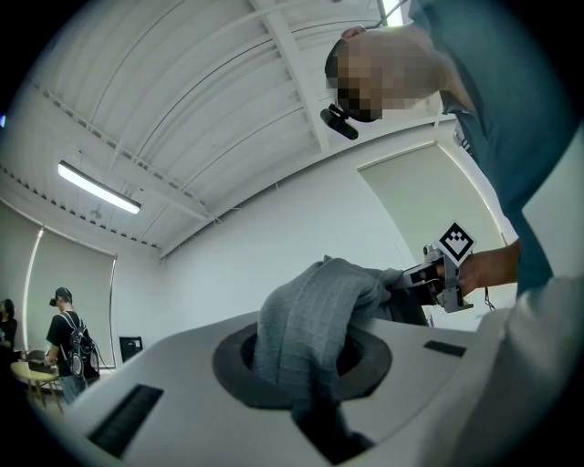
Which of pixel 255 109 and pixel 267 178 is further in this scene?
pixel 267 178

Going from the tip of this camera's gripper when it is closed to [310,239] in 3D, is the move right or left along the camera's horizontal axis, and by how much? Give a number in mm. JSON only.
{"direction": "right", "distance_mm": 167}

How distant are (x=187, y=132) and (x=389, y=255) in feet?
7.11

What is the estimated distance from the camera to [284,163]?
5.095ft

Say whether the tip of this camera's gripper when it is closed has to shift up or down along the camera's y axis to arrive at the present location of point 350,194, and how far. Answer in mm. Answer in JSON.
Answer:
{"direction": "up", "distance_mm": 464}

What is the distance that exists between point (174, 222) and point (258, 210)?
156.3 cm

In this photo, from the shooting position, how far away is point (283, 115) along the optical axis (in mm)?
1109

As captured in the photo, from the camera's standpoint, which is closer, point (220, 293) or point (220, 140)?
point (220, 140)

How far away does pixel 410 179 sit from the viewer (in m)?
1.17

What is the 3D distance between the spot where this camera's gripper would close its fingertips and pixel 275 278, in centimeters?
130.3

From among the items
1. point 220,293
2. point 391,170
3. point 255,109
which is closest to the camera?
point 255,109

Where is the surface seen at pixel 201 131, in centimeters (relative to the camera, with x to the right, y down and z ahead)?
(-89.0, -101.0, 100.8)

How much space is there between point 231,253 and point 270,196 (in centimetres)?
88.5

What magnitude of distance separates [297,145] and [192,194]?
1.51m

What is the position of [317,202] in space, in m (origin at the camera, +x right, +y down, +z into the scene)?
(0.260, -0.353, 1.427)

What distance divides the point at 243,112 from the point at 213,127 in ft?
1.04

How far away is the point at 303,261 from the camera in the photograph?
128.3 cm

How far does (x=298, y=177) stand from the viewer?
5.357ft

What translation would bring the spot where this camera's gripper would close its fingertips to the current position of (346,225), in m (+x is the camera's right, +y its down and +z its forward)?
(0.490, -0.141, 1.117)

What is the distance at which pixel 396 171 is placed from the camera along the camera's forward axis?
1.26 m

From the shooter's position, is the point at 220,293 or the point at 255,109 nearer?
the point at 255,109

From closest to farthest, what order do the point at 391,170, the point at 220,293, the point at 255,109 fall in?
the point at 255,109 → the point at 391,170 → the point at 220,293

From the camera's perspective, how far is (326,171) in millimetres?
1506

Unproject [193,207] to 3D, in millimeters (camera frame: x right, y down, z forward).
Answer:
(-1352, -380, 1637)

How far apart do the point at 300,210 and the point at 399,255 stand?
104.1 centimetres

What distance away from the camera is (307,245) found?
1.31 meters

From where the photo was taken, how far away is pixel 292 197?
1.57 meters
